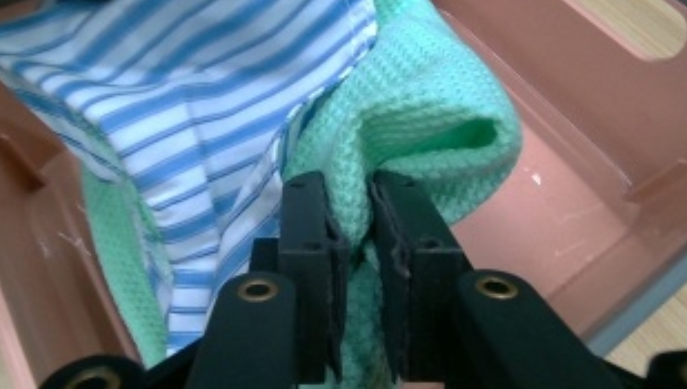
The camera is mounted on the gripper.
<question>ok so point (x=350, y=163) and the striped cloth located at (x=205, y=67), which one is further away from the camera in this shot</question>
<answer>the striped cloth located at (x=205, y=67)</answer>
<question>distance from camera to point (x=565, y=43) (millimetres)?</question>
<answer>239 millimetres</answer>
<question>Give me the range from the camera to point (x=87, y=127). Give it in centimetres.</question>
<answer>9.7 centimetres</answer>
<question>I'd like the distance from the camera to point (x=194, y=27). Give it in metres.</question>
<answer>0.118 metres</answer>
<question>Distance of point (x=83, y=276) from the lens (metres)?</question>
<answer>0.189 metres</answer>
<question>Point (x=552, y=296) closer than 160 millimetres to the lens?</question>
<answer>no</answer>
